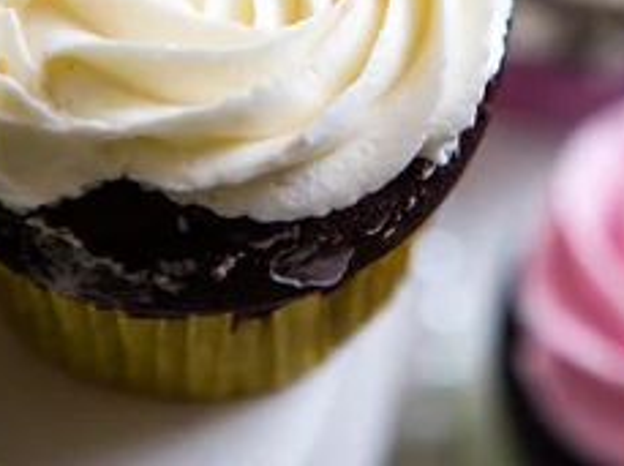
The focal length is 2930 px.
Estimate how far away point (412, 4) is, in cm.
32.1
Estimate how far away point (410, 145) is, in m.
0.315
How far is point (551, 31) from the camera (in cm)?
45.6
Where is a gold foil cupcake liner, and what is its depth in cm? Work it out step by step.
Position in the image: (197, 336)
Edge pixels: (23, 336), (393, 292)
Size in pixels = sqrt((393 - 23)^2 + (336 - 292)^2) = 373 px
Physical size: about 4.3 cm
Distance = focal length * physical size / size in pixels = 2930 * 4.3 / 373 = 33.8 cm
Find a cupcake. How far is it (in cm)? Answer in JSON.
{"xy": [194, 36], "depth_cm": 31.7}
